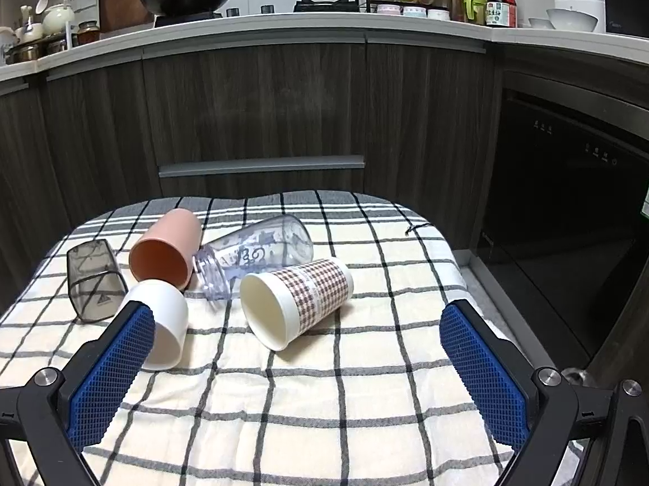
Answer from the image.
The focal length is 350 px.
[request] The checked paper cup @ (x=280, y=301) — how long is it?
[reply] approximately 105 millimeters
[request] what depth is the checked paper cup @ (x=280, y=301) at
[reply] approximately 269 millimeters
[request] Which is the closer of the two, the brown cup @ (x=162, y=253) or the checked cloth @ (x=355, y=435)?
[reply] the checked cloth
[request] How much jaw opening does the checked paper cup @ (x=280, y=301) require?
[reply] approximately 58 millimeters
